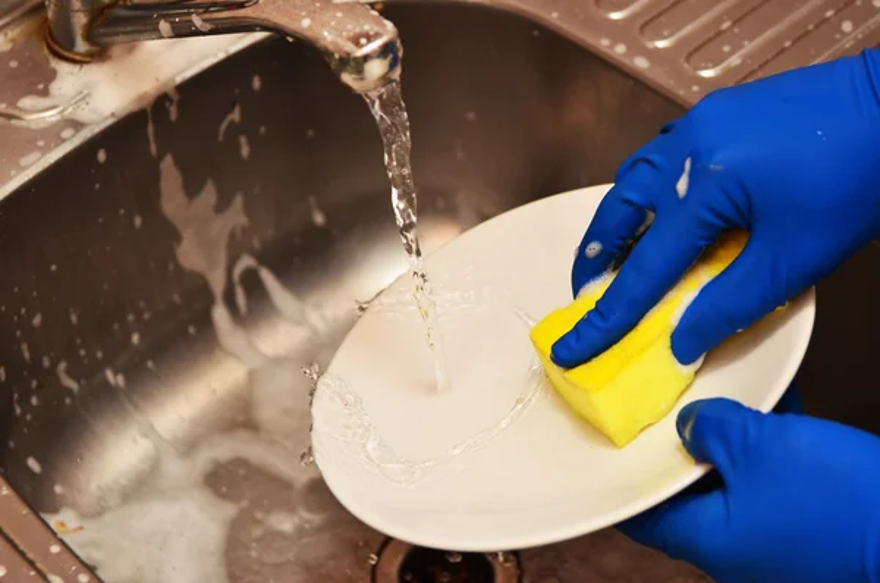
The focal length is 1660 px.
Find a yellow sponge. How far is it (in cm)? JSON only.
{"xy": [634, 357], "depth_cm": 69.9}
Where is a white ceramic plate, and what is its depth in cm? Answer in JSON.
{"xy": [502, 401], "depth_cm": 75.6}
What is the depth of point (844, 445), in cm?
65.9
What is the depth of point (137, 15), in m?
0.761
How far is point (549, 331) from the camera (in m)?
0.718
